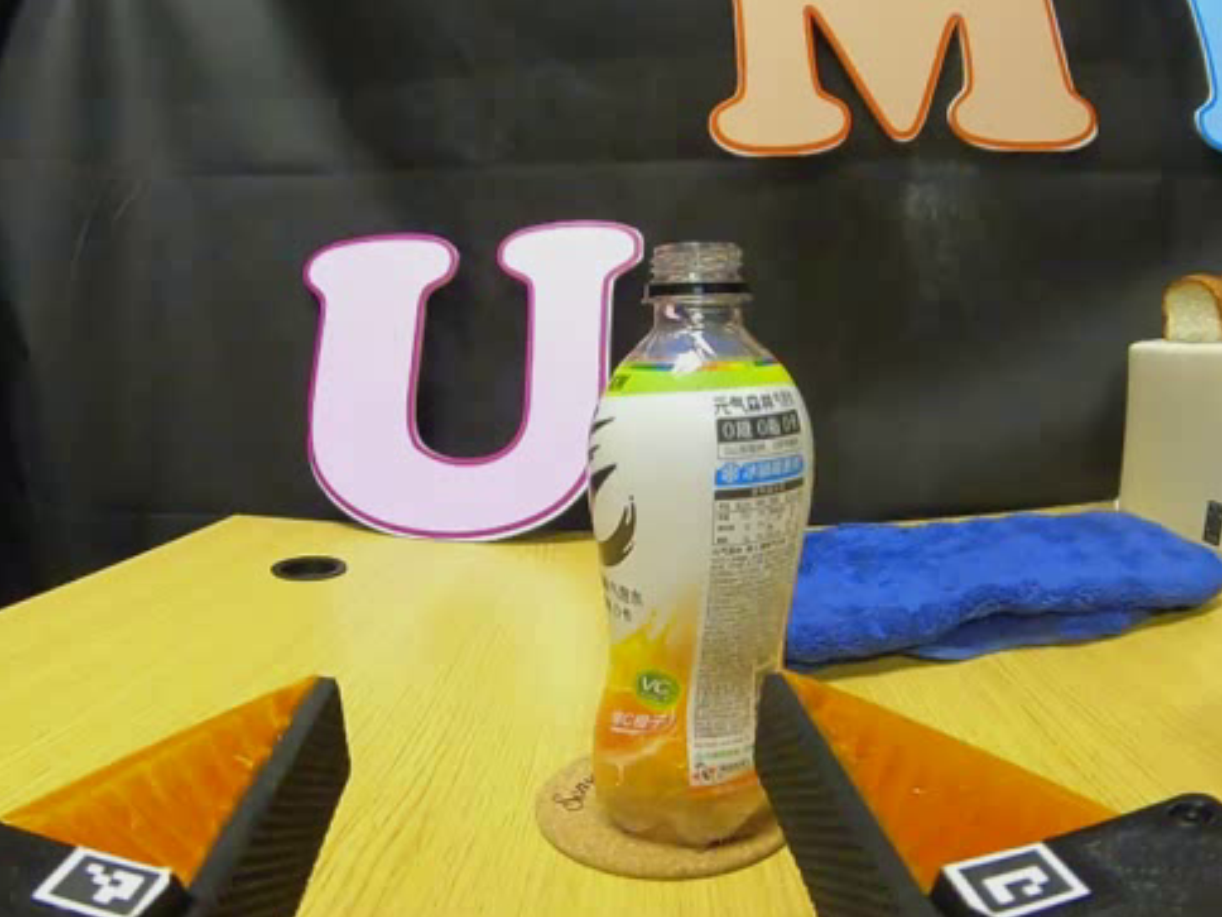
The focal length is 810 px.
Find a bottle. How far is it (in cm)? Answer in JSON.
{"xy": [695, 430], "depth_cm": 18.1}
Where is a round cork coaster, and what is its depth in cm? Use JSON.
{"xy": [584, 834], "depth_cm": 20.9}
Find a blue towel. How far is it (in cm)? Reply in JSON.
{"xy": [998, 582], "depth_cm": 33.0}
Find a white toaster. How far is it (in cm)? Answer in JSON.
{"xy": [1213, 455], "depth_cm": 39.5}
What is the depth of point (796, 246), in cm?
61.2
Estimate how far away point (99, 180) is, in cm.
65.1
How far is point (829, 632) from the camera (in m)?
0.32
